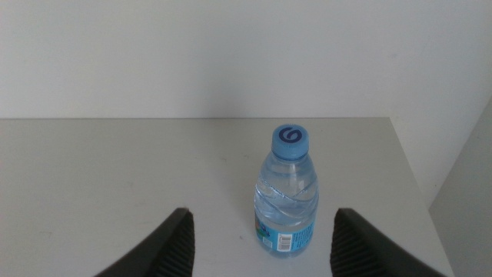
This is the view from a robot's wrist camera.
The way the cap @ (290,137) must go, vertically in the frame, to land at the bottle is down.
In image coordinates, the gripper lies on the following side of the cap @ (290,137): left.
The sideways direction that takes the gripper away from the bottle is left.
